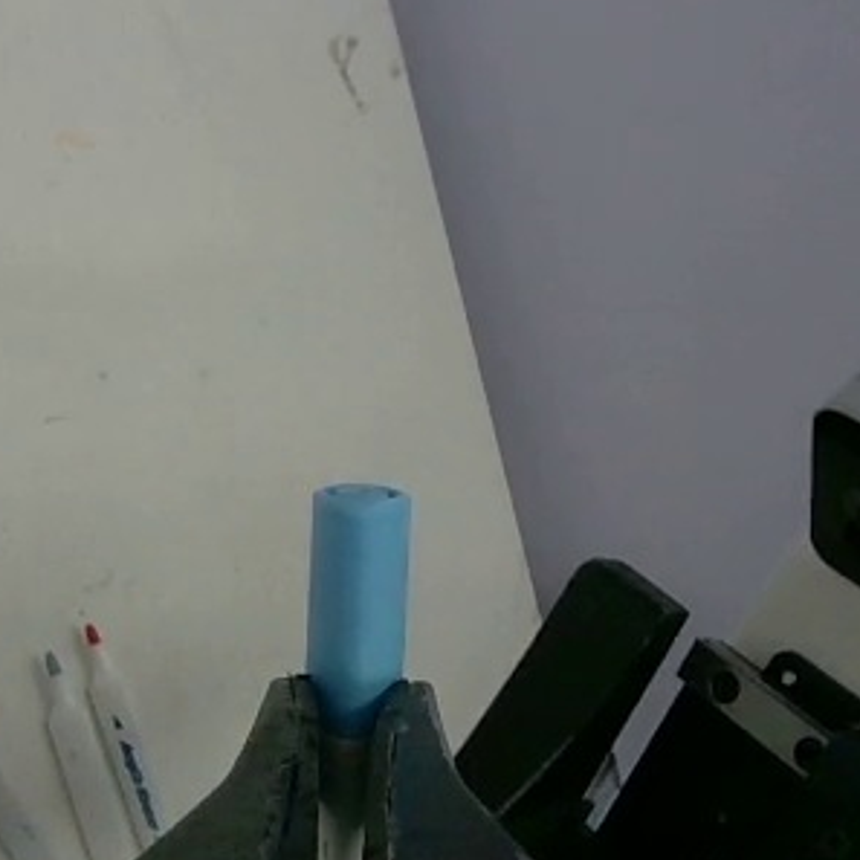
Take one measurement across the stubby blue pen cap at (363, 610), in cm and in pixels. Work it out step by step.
Actual size ≈ 1.1 cm
Edges: (308, 609), (406, 612)
Apparent size = √((406 - 308)² + (612 - 609)²) = 98 px
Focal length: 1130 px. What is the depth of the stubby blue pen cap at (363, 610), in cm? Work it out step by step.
Distance = focal length × actual size / apparent size = 1130 × 1.1 / 98 = 12.7 cm
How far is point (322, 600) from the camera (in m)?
0.130
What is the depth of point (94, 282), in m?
0.412
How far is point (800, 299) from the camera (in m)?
0.702
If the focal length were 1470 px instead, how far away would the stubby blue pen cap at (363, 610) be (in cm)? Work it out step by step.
Distance = focal length × actual size / apparent size = 1470 × 1.1 / 98 = 16.5 cm
